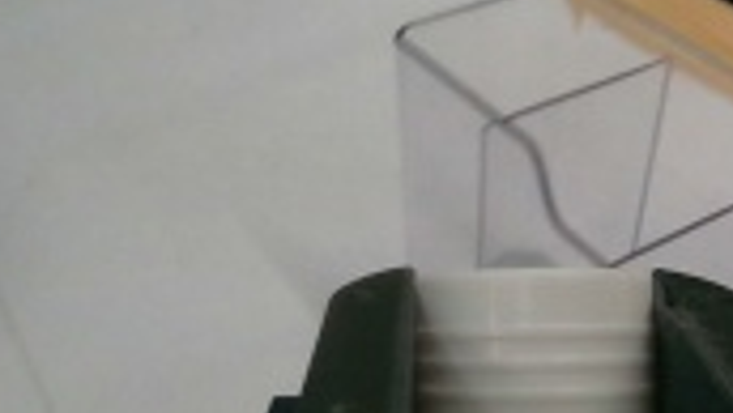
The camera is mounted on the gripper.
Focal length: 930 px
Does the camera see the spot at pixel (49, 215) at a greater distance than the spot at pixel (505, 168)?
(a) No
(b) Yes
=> (b)
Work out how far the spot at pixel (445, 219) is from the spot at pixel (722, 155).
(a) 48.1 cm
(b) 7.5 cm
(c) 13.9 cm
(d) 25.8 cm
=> (b)
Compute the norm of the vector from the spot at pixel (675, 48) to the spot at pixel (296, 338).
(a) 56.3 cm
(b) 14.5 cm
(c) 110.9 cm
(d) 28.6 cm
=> (b)
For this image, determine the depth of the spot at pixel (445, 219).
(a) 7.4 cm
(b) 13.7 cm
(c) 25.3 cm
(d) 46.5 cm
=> (c)
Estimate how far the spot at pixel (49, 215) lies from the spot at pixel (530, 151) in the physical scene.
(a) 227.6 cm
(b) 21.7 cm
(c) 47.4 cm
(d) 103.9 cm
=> (b)
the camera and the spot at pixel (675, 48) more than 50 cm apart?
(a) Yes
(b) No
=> (b)
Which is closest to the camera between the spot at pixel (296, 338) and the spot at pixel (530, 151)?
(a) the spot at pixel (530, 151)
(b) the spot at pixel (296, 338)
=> (a)
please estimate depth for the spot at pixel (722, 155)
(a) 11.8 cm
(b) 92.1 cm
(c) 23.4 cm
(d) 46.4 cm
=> (c)
